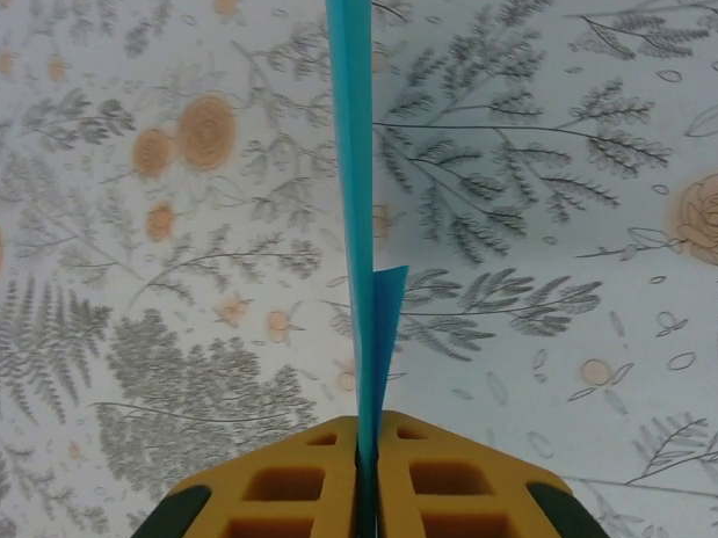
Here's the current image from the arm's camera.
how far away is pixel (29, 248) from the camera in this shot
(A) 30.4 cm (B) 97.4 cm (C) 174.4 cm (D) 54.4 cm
A
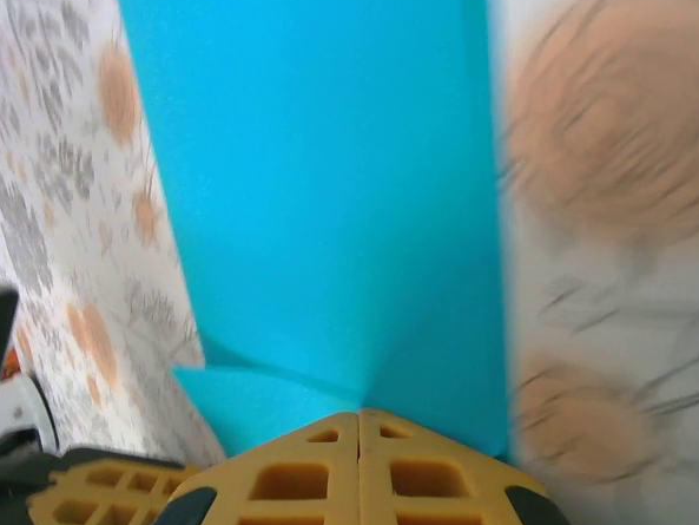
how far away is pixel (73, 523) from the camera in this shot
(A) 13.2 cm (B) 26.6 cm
A
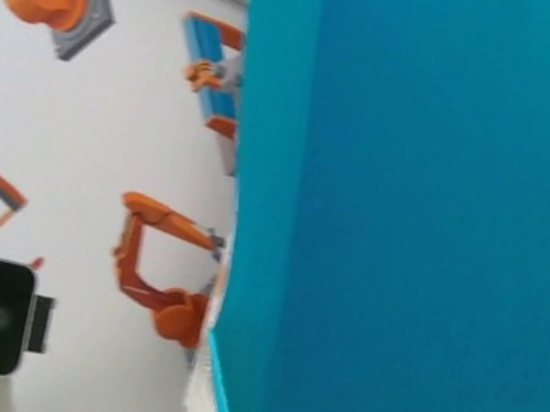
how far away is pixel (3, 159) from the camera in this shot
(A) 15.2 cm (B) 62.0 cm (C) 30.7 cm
B
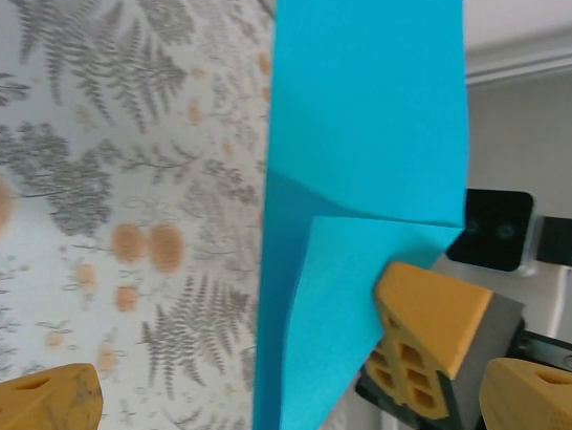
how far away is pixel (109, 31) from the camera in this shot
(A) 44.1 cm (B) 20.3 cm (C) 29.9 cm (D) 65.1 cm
C
